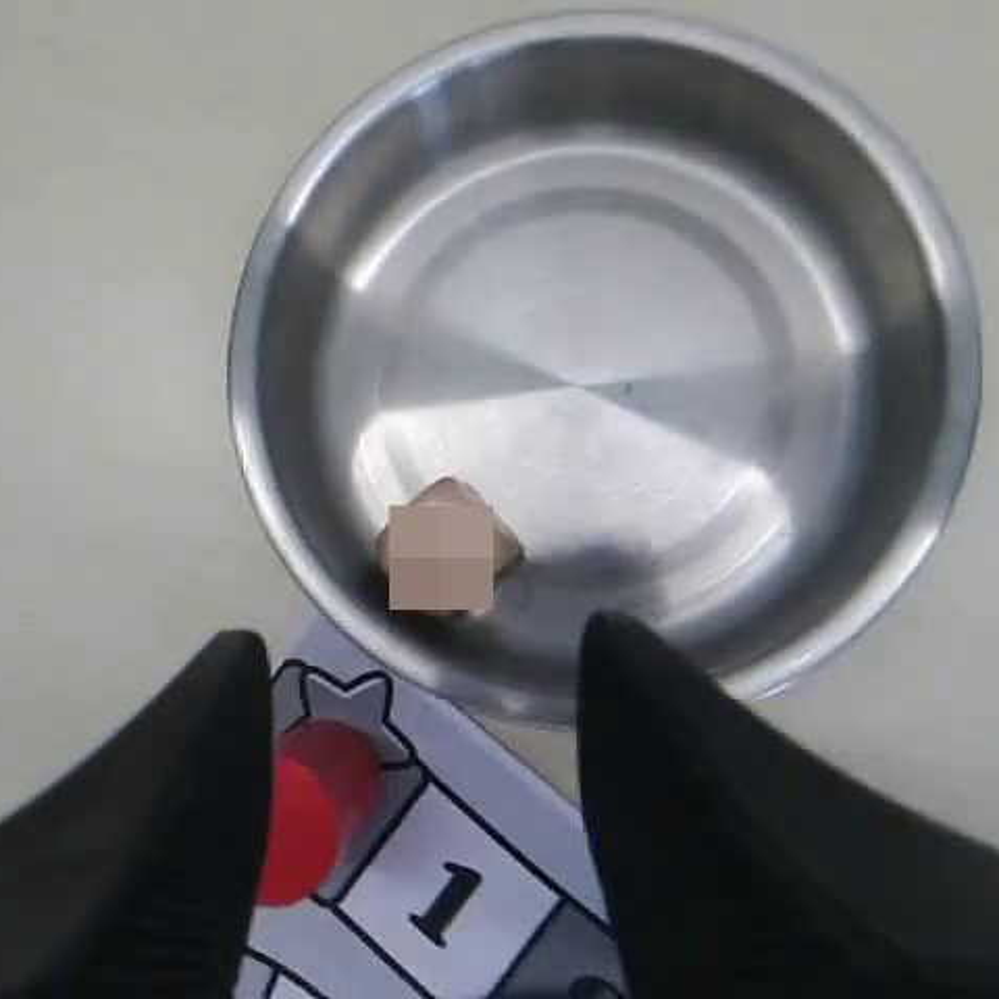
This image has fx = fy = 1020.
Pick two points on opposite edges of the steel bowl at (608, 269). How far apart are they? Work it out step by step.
True size ~ 17.7 cm
Opposite edges: (231, 415), (977, 311)
Size in pixels = sqrt((977 - 231)**2 + (415 - 311)**2) = 753 px
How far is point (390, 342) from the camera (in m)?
0.30
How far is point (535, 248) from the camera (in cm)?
29.8
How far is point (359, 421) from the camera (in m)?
0.30
